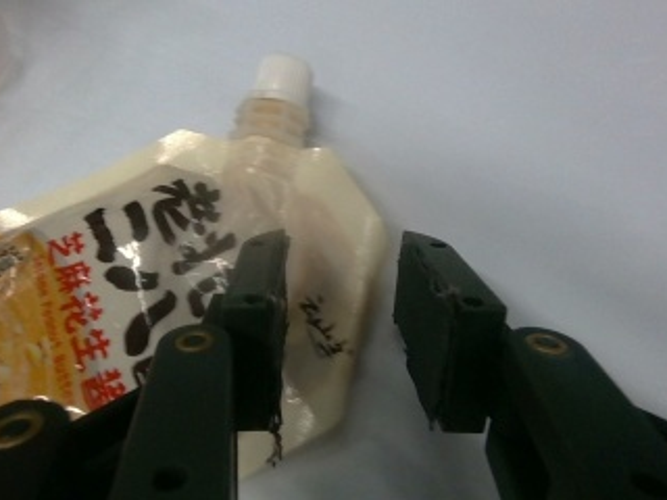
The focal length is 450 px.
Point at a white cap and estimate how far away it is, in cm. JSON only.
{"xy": [280, 73], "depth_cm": 12.5}
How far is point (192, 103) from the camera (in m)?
0.152
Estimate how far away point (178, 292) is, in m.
0.109
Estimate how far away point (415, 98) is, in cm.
14.3
